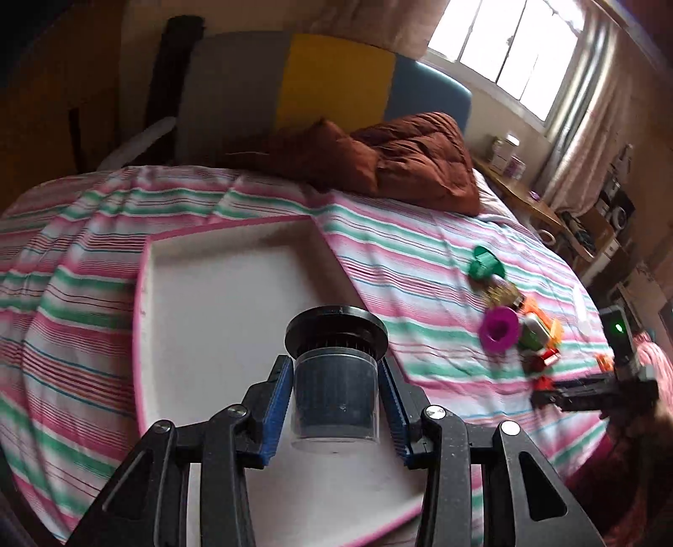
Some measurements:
The distance from the camera to the white tray located at column 219, row 303 comes out to 21.8 centimeters.
Checking the dark canister located at column 335, row 400 against the striped bed located at column 421, row 261, the farther from the camera turns out to be the striped bed.
Of the point at column 531, row 261 and the point at column 150, row 174, nearest the camera position is the point at column 150, row 174.
The nearer to the camera, of the point at column 323, row 508 and the point at column 283, row 263, is the point at column 323, row 508.
Measured from the camera, the closer of the point at column 407, row 410 and the point at column 140, row 414 is the point at column 407, row 410.
Taking depth into account, the striped bed located at column 421, row 261 and the dark canister located at column 335, row 400 are 29.4 centimeters apart.
The z-distance from the camera to the point at column 485, row 149 is 112.4 centimeters.
The real-world distance between the point at column 140, row 414 and the white tray located at column 219, row 303 is approximately 12.4 centimeters.
